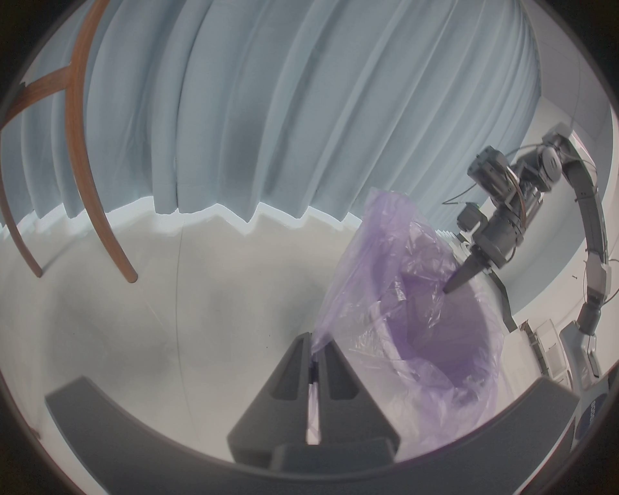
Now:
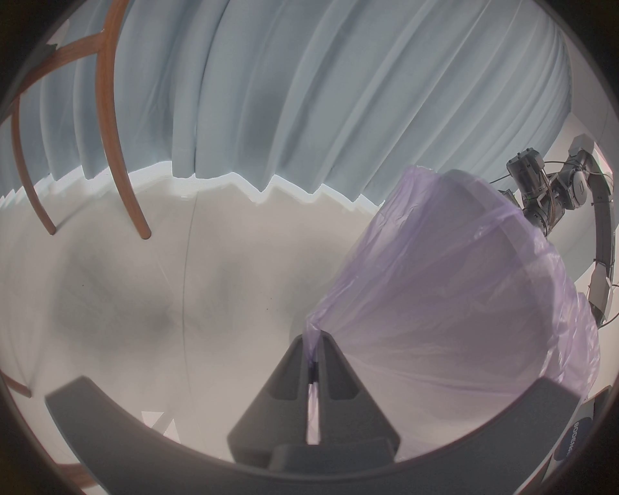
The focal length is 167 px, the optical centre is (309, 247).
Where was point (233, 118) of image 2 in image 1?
[213, 149]
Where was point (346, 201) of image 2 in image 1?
[334, 221]
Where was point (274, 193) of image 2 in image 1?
[261, 221]
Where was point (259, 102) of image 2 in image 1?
[238, 131]
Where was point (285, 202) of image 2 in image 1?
[272, 229]
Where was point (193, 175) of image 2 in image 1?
[177, 210]
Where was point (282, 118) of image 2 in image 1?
[263, 146]
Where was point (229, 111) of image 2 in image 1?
[208, 142]
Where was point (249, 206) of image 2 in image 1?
[236, 238]
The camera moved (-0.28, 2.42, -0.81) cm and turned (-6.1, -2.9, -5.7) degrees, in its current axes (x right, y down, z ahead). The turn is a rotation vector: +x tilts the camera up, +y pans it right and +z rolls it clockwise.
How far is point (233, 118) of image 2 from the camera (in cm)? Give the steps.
Match in image 1: (213, 149)
Lens distortion: too large to triangulate
Estimated depth ≈ 35.1 cm
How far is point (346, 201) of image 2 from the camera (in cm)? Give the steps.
Match in image 1: (334, 221)
Lens distortion: small
Corrected for the turn = (334, 221) rotated by (6.1, 2.9, 5.7) degrees = (347, 205)
Disparity in y = 205 - 201 = 4 px, too small to triangulate
Estimated depth ≈ 72.8 cm
